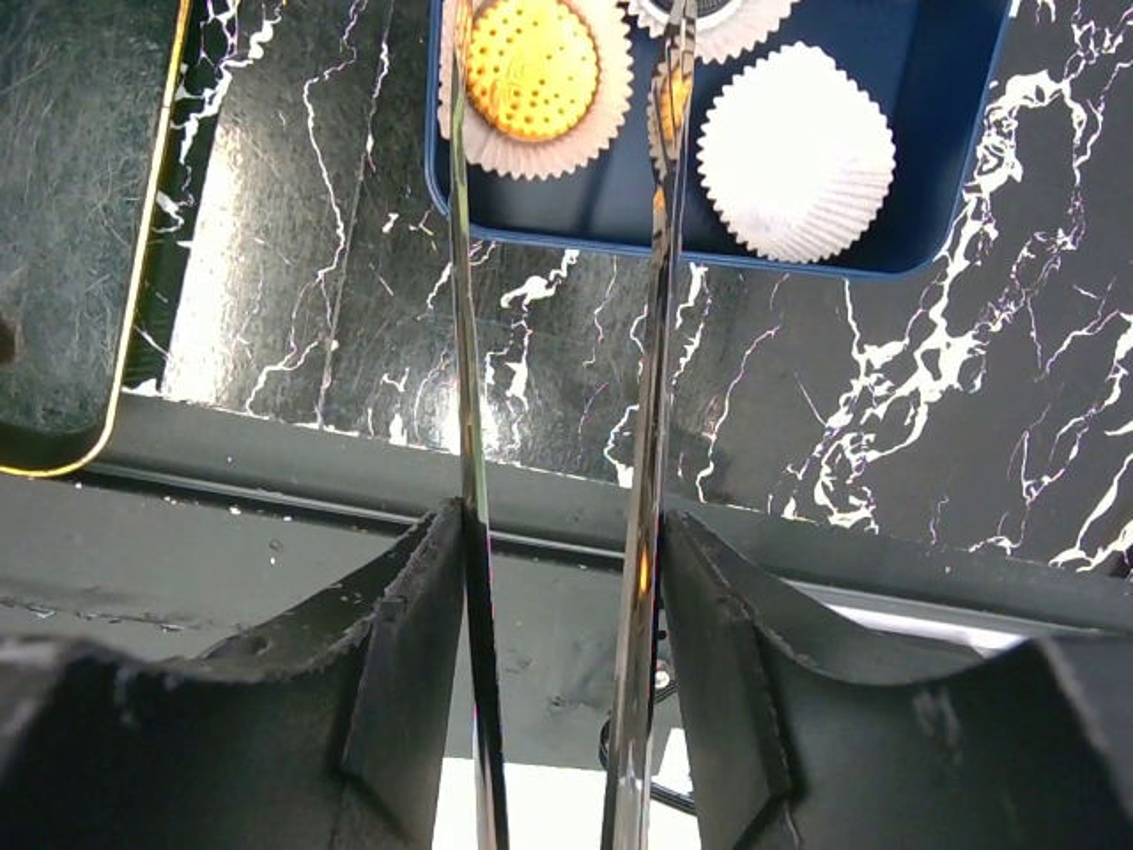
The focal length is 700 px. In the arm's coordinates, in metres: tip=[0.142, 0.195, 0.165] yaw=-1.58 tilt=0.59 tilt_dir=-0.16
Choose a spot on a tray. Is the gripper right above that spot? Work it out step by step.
Tray: pixel (923, 57)
Where the gripper would land: (532, 373)
Gap right in the image ≈ 0.153 m
Gap up in the image ≈ 0.122 m
Image right, in the arm's axes = (cos(yaw), sin(yaw)) = (cos(-1.58), sin(-1.58)) = (-0.009, -1.000)
Image up, in the arm's axes = (-sin(yaw), cos(yaw)) = (1.000, -0.009)
Move = gap right × image right + gap up × image up = 0.153 × (-0.009, -1.000) + 0.122 × (1.000, -0.009) = (0.121, -0.154) m
New position = tip + move = (0.142, 0.195) + (0.121, -0.154) = (0.263, 0.041) m
Distance to move = √(0.121² + (-0.154)²) = 0.196 m
Lined up (within 0.02 m)? 0.196 ≥ 0.02, so no
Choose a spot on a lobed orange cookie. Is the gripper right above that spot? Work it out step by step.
Lobed orange cookie: pixel (533, 57)
Where the gripper would land: (532, 373)
Gap right in the image ≈ 0.002 m
Gap up in the image ≈ 0.119 m
Image right, in the arm's axes = (cos(yaw), sin(yaw)) = (cos(-1.58), sin(-1.58)) = (-0.009, -1.000)
Image up, in the arm's axes = (-sin(yaw), cos(yaw)) = (1.000, -0.009)
Move = gap right × image right + gap up × image up = 0.002 × (-0.009, -1.000) + 0.119 × (1.000, -0.009) = (0.119, -0.003) m
New position = tip + move = (0.142, 0.195) + (0.119, -0.003) = (0.261, 0.192) m
Distance to move = √(0.119² + (-0.003)²) = 0.119 m
Lined up (within 0.02 m)? 0.119 ≥ 0.02, so no
